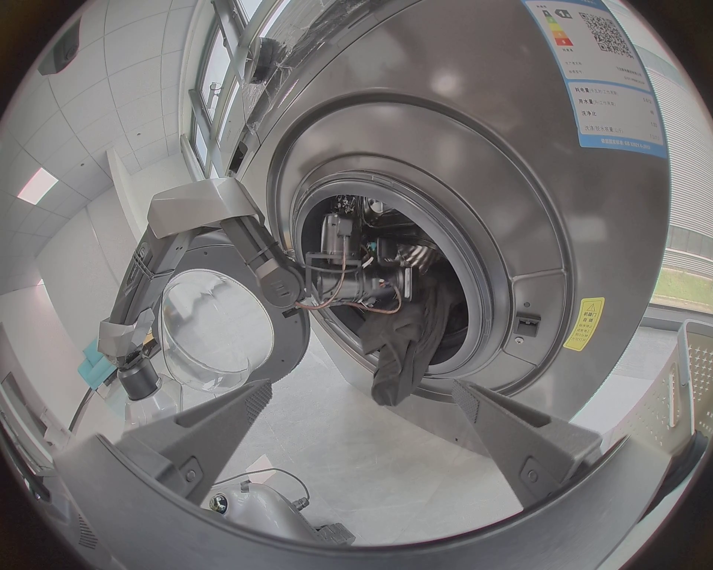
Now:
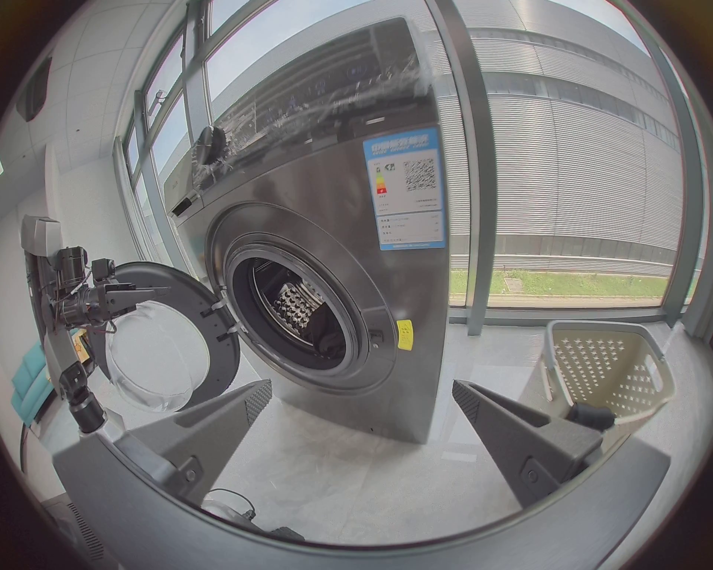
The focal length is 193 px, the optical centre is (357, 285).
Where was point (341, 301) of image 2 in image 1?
[475, 257]
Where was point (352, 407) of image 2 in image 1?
[441, 413]
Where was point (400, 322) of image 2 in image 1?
[587, 301]
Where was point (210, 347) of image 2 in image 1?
[275, 323]
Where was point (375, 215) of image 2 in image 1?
[560, 80]
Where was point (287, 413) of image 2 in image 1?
[357, 401]
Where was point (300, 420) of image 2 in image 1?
[370, 411]
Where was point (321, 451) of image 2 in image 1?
[388, 451]
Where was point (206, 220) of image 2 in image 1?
[265, 162]
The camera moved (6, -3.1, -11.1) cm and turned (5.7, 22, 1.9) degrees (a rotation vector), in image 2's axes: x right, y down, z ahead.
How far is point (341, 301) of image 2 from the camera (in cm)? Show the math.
Match in image 1: (475, 257)
Lens distortion: too large to triangulate
Estimated depth ~ 28.2 cm
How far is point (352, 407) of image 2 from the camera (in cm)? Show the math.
Match in image 1: (441, 413)
Lens distortion: too large to triangulate
Estimated depth ~ 44.5 cm
